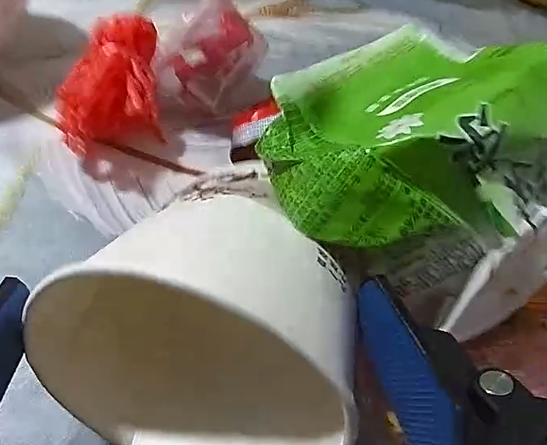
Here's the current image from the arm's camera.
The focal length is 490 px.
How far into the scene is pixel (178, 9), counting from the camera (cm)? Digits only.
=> 29.6
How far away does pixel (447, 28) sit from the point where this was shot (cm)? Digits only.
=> 34.1
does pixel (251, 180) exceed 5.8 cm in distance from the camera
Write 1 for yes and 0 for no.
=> 1
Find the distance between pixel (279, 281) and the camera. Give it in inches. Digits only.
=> 4.0
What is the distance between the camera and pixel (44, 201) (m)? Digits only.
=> 0.181
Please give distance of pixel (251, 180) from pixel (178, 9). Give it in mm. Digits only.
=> 205
